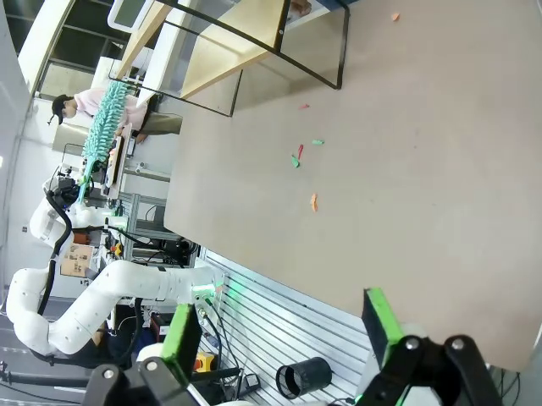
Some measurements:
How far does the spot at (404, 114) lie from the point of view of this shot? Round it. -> Maybe 41 cm.
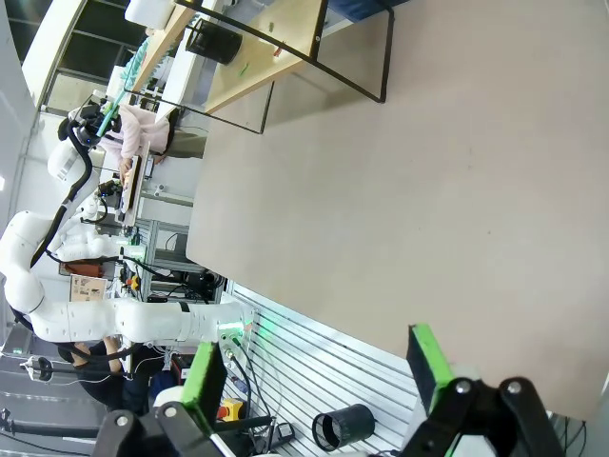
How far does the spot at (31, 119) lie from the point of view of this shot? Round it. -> Maybe 384 cm.
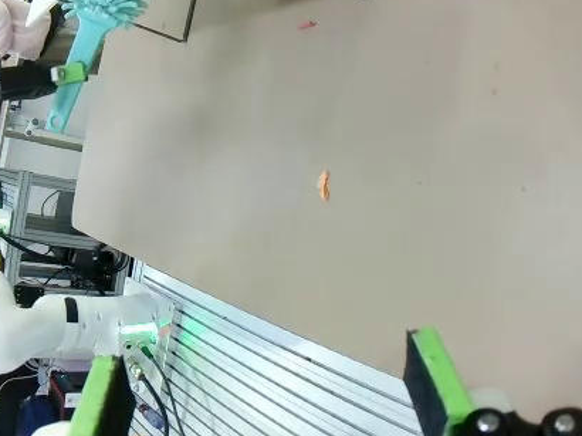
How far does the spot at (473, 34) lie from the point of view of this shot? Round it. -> Maybe 42 cm.
